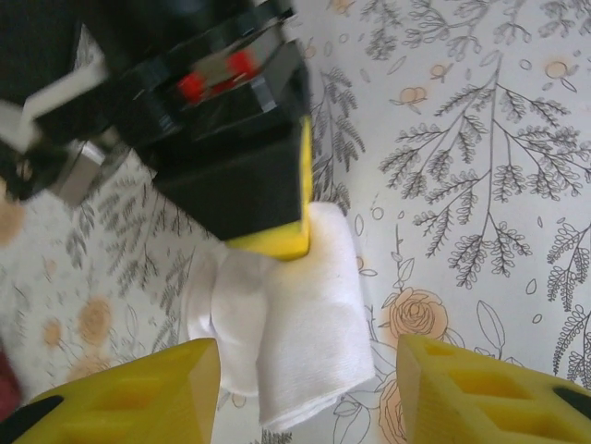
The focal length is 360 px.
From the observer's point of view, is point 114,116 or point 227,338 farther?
point 227,338

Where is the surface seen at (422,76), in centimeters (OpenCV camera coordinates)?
(6.9, -8.1, 19.8)

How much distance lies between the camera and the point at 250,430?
0.587ft

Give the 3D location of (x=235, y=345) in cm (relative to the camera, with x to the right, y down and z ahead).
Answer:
(-3.3, 6.3, 18.5)

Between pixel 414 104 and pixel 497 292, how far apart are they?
0.105 meters

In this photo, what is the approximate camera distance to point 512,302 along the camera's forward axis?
154 millimetres

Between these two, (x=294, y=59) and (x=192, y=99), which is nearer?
(x=192, y=99)

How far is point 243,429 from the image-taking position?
0.180 metres

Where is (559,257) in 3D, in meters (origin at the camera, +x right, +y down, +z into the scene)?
(0.112, 0.015, 0.153)

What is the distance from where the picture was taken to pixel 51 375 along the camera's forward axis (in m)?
0.234

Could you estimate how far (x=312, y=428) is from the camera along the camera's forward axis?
16.9 cm

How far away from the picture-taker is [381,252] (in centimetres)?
18.0

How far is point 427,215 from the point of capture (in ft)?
0.580

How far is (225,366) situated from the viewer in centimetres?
18.6

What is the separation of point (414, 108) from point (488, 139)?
0.042 metres

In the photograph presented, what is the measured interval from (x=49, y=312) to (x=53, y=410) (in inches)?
9.10

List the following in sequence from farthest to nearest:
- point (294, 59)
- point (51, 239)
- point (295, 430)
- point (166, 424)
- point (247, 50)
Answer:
point (51, 239) → point (295, 430) → point (294, 59) → point (247, 50) → point (166, 424)

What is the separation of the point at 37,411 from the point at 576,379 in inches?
6.90

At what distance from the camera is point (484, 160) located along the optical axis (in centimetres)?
17.4

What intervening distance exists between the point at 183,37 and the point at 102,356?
203 millimetres

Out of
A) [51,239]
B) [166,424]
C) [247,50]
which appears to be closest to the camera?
[166,424]

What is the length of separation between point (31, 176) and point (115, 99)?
3.31 inches

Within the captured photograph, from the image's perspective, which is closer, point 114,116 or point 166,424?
point 166,424
